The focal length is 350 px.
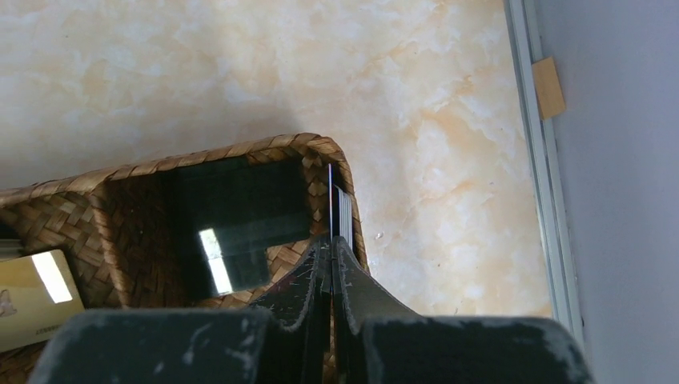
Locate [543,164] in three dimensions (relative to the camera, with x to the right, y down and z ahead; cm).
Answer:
(16.6, -2.5, 28.1)

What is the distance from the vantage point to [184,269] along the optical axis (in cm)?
22.6

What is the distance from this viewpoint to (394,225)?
255mm

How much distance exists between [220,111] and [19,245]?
14.3 cm

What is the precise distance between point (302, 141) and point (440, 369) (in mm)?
132

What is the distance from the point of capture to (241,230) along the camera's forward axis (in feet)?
0.753

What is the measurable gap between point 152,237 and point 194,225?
0.034m

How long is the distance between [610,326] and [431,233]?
20.6 cm

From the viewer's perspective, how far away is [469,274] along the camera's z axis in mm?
273

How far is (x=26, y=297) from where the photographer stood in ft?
0.675

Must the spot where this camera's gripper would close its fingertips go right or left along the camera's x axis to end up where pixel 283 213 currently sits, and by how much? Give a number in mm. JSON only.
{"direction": "left", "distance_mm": 33}

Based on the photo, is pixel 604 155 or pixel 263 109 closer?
pixel 263 109

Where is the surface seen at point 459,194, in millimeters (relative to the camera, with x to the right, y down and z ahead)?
(90, 0, 262)

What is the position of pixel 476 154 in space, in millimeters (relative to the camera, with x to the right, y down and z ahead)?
(103, -30, 260)

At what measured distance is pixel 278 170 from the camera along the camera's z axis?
229 millimetres

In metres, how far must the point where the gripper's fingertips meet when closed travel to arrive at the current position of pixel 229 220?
0.104

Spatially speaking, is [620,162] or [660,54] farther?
[620,162]

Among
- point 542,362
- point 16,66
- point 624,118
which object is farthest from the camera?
point 624,118

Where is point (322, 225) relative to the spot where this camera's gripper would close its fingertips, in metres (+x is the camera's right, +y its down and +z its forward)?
(-0.008, 0.001, 0.091)

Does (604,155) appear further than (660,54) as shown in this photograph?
Yes

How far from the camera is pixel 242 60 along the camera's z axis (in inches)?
8.67

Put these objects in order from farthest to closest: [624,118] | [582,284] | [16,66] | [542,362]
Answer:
[582,284], [624,118], [16,66], [542,362]

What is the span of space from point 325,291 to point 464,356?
0.217 feet

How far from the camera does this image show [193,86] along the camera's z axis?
0.216 m

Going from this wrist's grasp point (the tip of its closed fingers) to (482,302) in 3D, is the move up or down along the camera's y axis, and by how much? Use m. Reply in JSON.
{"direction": "down", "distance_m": 0.067}

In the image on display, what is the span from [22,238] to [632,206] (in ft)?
1.377

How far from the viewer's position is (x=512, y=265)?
11.00 inches
